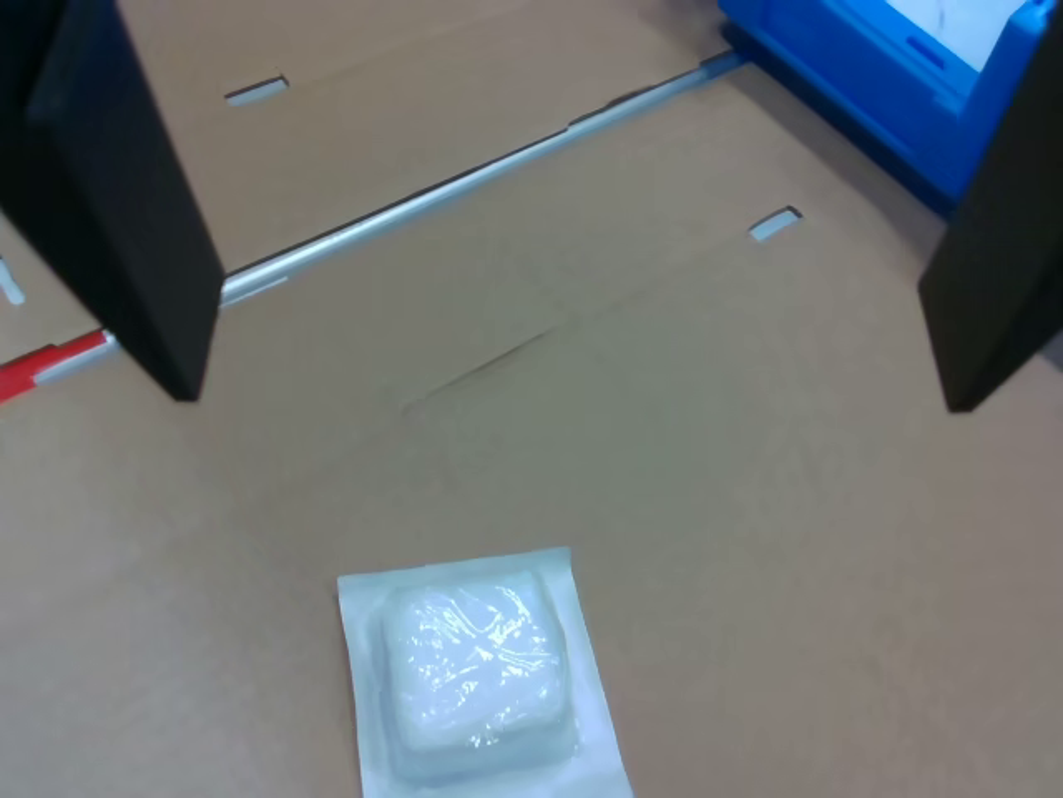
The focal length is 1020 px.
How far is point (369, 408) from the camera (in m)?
0.352
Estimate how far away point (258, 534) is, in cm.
32.2
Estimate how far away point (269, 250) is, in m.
0.383
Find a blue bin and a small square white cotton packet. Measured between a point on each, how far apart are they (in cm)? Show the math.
Blue bin: at (927, 107), depth ≈ 41.5 cm
Small square white cotton packet: at (474, 672), depth ≈ 27.8 cm
Offset in the image plane ≈ 25.8 cm
Depth offset = 41.5 − 27.8 = 13.7 cm
Distance = √(offset in the image plane² + depth offset²) = √(25.8² + 13.7²) = 29.2 cm
